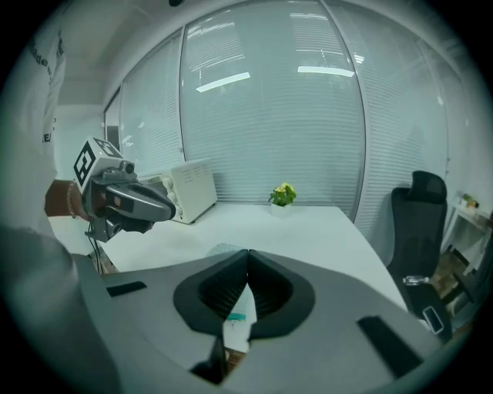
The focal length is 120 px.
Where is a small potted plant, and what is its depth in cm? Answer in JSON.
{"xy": [283, 196], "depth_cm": 45.7}
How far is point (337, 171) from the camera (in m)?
0.501
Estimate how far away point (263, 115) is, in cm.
51.0
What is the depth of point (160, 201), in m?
0.166
